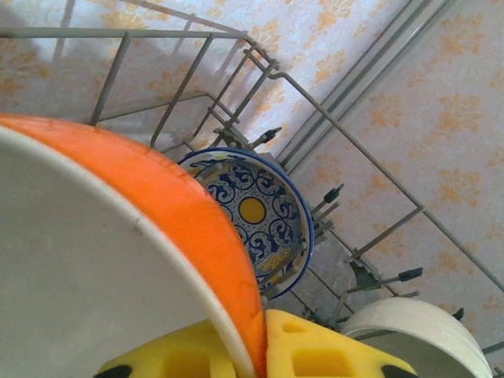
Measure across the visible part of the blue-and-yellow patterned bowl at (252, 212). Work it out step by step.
True span ≈ 10.5 cm
Opposite edges: (220, 148), (302, 275)
Apparent span = √((302 - 220)² + (275 - 148)²) = 151 px
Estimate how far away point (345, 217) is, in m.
0.56
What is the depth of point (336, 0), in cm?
36.0
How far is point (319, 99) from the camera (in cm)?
51.5
